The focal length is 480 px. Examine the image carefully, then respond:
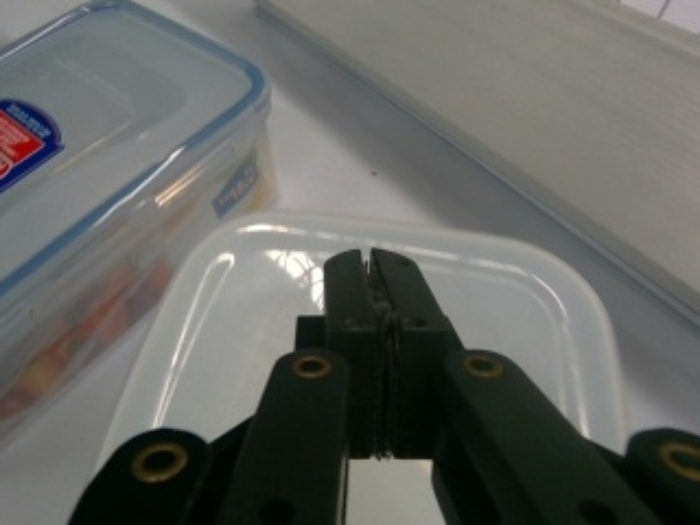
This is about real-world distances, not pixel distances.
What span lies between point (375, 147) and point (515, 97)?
3.05 inches

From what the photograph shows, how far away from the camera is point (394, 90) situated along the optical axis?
0.873 ft

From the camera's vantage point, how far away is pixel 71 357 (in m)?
0.18

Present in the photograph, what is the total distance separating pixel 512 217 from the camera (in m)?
0.23

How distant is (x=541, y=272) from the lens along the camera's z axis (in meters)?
0.21

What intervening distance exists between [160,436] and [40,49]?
219mm

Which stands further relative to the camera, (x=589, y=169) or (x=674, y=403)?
(x=589, y=169)

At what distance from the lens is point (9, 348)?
154mm

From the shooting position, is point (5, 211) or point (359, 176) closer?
point (5, 211)

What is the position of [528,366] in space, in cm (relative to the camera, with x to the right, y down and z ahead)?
(7.0, 4.1, 19.1)

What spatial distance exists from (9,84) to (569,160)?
25.2 centimetres

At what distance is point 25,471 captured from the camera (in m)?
0.17

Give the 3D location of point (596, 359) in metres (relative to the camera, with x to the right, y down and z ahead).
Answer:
(0.096, 0.038, 0.190)

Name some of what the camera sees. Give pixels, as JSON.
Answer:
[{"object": "lidded box", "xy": [49, 206]}]

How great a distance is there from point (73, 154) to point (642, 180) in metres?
0.24

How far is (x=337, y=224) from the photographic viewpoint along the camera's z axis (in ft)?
0.72

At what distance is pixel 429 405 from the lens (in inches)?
3.18

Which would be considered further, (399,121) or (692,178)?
(399,121)
